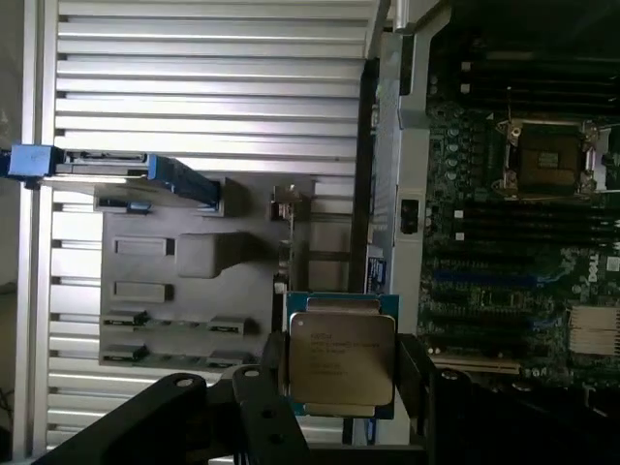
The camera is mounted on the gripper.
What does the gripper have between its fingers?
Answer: A computer processor chip
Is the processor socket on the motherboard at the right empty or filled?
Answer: The socket looks empty, with no processor sitting in it.
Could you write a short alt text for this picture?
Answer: A wrist camera looks down on a robotic gripper at work above an open computer motherboard and a grey tray of parts.
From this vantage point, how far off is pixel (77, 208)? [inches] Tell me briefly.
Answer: Close to 16.1 inches.
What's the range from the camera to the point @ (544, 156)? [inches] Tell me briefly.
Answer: Approximately 14.1 inches.
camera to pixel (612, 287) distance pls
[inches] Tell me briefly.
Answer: About 14.1 inches.
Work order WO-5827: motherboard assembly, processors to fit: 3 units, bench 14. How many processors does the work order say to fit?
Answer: 3 units
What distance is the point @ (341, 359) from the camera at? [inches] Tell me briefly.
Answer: Roughly 5.6 inches from the viewpoint.
